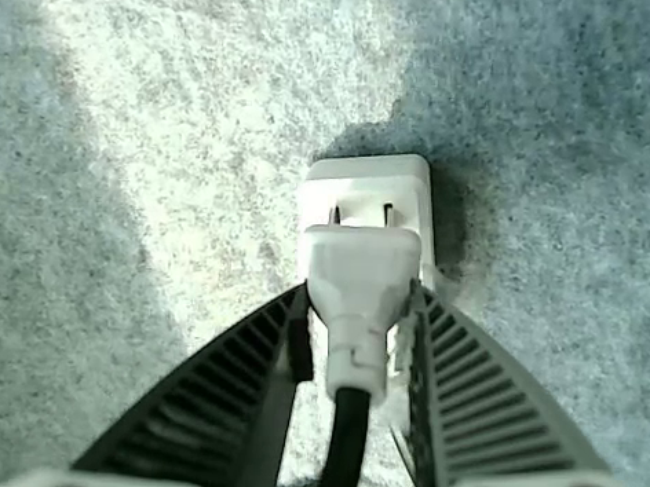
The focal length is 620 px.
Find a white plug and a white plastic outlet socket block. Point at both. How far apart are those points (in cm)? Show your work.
White plug: pixel (364, 270), depth ~ 12.3 cm
White plastic outlet socket block: pixel (360, 185), depth ~ 13.6 cm
Difference in the image plane ~ 1.8 cm
Depth difference = 13.6 - 12.3 = 1.3 cm
Distance = sqrt(difference in the image plane**2 + depth difference**2) = sqrt(1.8**2 + 1.3**2) = 2.2 cm
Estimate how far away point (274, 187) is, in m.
0.158
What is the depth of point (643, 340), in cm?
15.6
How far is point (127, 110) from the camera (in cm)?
15.7
